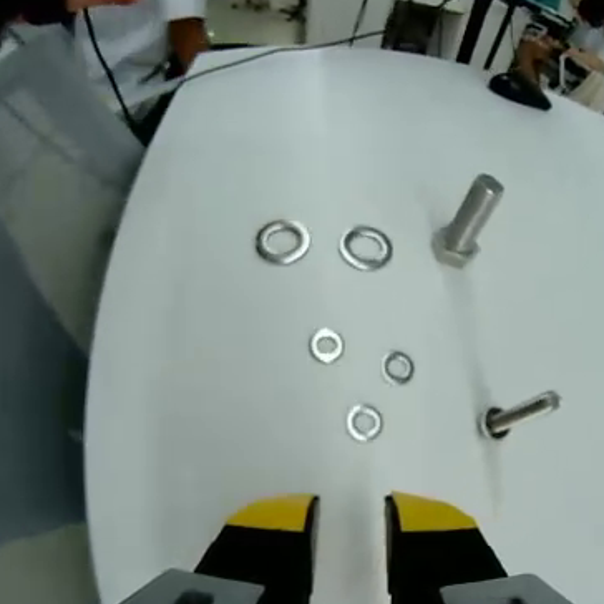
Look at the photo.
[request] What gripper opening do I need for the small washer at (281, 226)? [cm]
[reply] About 3.5 cm.
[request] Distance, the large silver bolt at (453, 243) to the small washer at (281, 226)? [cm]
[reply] About 11.5 cm.
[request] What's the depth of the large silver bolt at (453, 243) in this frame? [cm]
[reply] About 21.6 cm.
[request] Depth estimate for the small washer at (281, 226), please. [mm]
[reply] About 225 mm.
